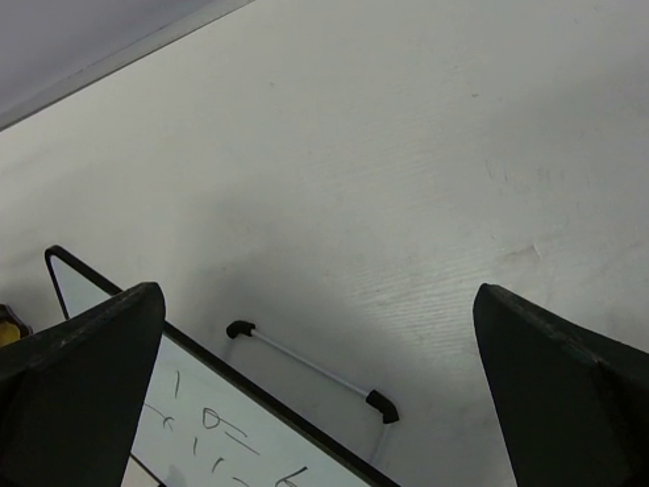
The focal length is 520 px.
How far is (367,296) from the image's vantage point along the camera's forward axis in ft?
1.25

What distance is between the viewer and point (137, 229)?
50.2 cm

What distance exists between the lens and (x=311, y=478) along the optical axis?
244 mm

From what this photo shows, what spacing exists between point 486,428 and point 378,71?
0.27m

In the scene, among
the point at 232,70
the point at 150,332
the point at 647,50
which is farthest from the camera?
the point at 232,70

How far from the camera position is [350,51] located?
1.365 ft

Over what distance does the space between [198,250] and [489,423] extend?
0.28 m

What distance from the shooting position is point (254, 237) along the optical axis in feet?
1.43

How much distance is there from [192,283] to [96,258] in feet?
0.43

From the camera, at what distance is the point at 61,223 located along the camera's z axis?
1.830 feet

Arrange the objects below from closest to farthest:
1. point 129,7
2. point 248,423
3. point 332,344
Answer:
point 248,423, point 332,344, point 129,7

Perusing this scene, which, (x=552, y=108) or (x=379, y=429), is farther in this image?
(x=379, y=429)

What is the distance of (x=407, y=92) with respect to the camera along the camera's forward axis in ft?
1.27

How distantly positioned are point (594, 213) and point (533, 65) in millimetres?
109

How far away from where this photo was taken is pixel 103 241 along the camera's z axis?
0.52 meters

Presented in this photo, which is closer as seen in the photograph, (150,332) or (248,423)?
(150,332)

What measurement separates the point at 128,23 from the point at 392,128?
330 millimetres

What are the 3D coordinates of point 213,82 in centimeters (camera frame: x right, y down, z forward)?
(-10.5, -15.3, 48.2)

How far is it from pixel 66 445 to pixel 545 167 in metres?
0.32

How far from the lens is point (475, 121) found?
1.183 feet

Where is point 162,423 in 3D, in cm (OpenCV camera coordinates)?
(-10.7, 11.9, 34.6)

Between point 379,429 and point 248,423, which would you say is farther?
point 379,429

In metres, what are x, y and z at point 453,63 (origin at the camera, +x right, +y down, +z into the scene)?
(0.094, -0.131, 0.374)
